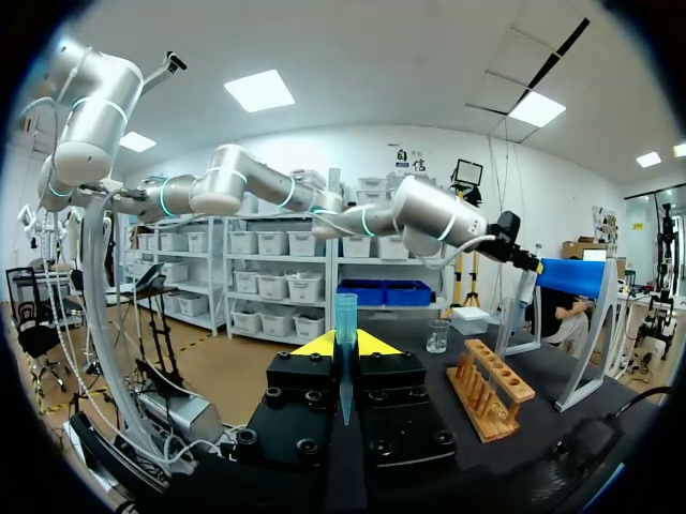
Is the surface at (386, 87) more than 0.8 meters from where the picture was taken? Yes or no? yes
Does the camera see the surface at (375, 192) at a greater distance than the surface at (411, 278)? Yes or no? no
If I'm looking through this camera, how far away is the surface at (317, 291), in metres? roughly 2.05 meters
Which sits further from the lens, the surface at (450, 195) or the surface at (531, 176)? the surface at (531, 176)
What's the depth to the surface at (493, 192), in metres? roughly 2.38 meters
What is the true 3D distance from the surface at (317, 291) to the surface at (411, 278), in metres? roughly 1.10 meters
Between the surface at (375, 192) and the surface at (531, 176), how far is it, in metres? roughly 2.40 meters
